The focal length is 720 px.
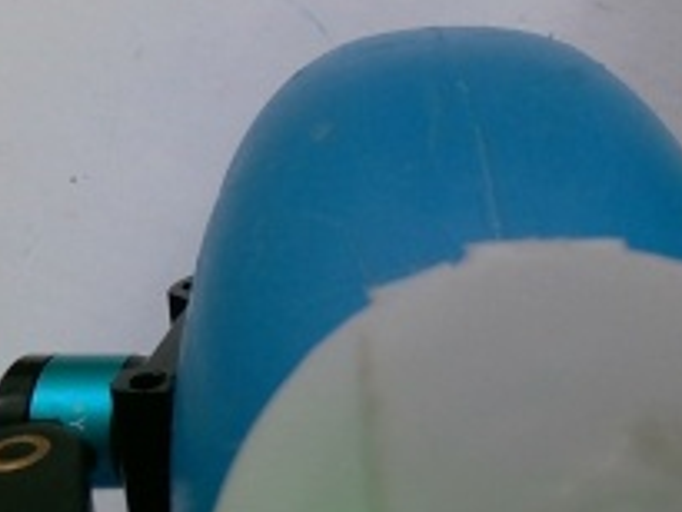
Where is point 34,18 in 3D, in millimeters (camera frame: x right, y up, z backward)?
(-125, 97, -309)

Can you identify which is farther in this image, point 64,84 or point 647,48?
point 64,84

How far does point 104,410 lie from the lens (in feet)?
0.320

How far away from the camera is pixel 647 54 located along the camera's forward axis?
0.917 feet

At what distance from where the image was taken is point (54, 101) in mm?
300

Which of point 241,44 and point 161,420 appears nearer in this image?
point 161,420

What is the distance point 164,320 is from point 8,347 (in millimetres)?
62

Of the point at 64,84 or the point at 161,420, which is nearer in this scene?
the point at 161,420

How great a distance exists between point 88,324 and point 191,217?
0.185ft

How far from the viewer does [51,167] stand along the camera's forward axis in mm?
294

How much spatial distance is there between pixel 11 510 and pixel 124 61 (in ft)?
0.838

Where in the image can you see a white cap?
[600, 487]

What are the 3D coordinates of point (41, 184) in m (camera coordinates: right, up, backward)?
(-0.118, 0.028, -0.293)

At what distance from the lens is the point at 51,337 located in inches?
11.00

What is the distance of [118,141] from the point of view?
11.58 inches

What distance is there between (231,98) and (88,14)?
0.071 metres

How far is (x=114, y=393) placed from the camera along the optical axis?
95mm

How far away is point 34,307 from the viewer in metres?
0.283
